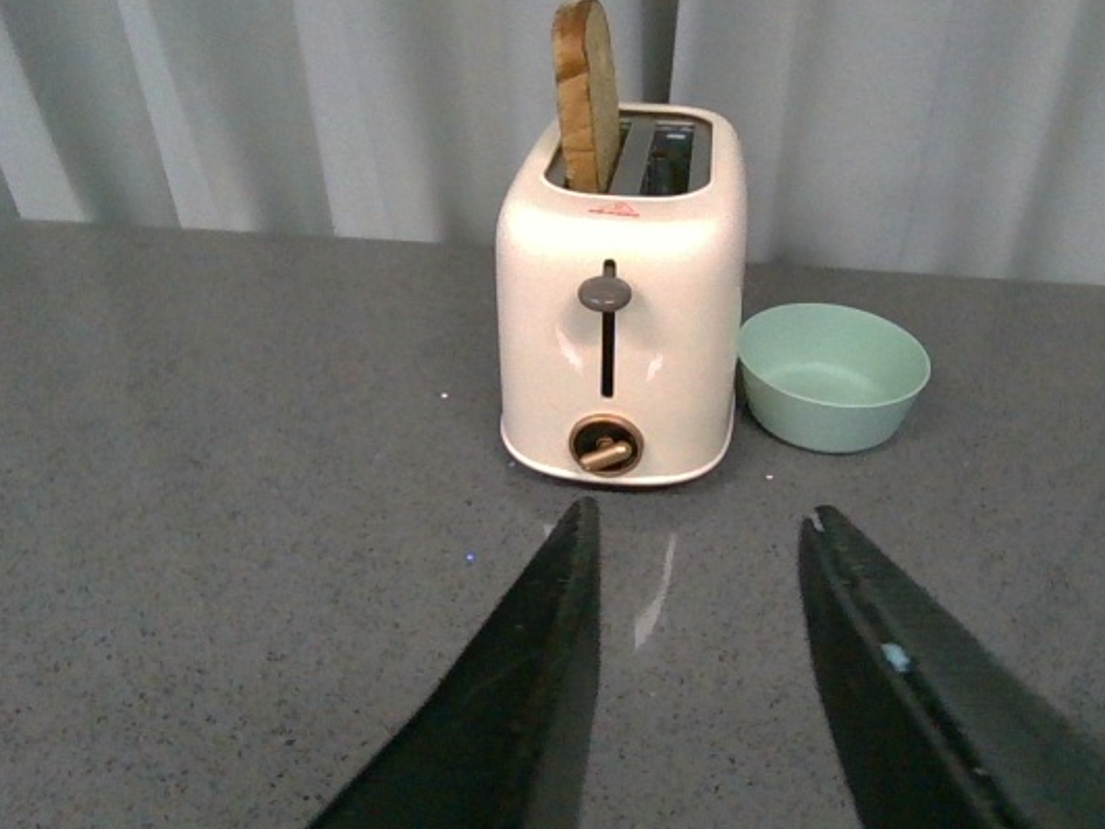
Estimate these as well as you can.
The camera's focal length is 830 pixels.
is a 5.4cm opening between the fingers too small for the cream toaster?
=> Yes
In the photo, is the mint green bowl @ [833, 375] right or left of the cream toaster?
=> right
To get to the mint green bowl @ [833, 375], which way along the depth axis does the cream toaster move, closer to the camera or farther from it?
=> farther
